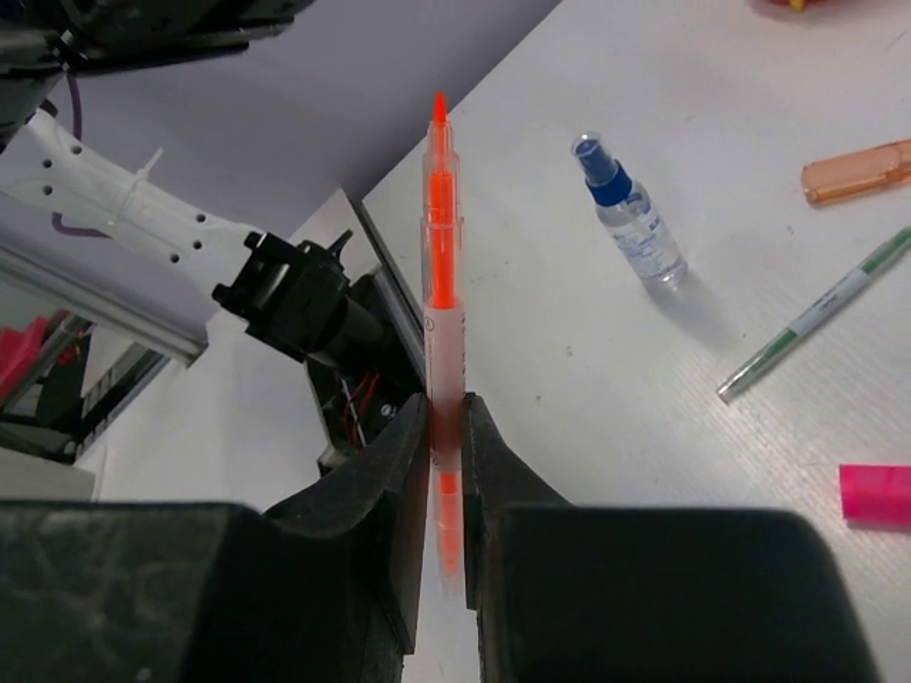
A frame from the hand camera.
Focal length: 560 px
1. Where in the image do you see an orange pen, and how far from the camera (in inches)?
column 439, row 256, 4.9 inches
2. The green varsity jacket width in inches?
I don't see the green varsity jacket anywhere in the frame.
